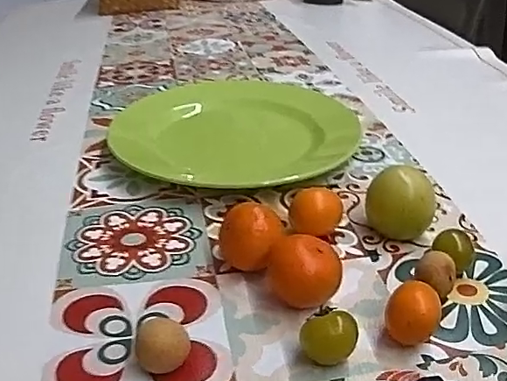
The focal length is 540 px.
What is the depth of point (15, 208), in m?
0.41
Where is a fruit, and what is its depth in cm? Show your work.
Pixel: (303, 270)
Opposite edges: (267, 264), (341, 281)
Span in the image = sqrt((341 - 267)**2 + (281 - 264)**2) = 76 px
Actual span ~ 4.2 cm
Distance = focal length * actual span / span in the image = 540 * 4.2 / 76 = 29.8 cm
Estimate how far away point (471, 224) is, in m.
0.34
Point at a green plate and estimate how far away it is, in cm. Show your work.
Pixel: (233, 134)
Opposite edges: (107, 134), (363, 134)
Span in the image = 363 - 107 = 256 px
Actual span ~ 21.7 cm
Distance = focal length * actual span / span in the image = 540 * 21.7 / 256 = 45.8 cm
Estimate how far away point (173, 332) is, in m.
0.26
